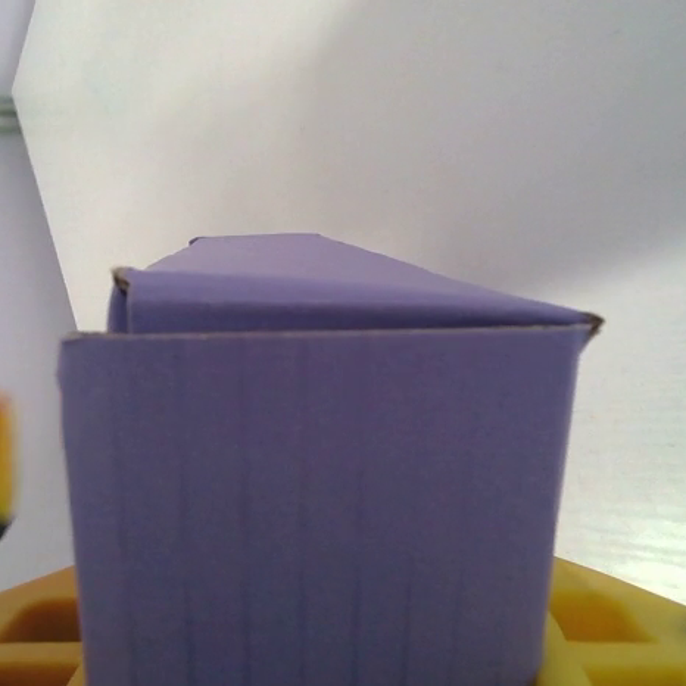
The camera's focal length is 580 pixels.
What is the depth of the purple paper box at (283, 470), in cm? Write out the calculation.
Physical size ≈ 4.4 cm
Edge pixels: (69, 470), (561, 470)
Apparent size = 561 - 69 = 492 px
Distance from the camera = focal length × physical size / apparent size = 580 × 4.4 / 492 = 5.2 cm
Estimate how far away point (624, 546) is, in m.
0.193
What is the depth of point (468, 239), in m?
0.215
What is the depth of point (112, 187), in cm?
48.8
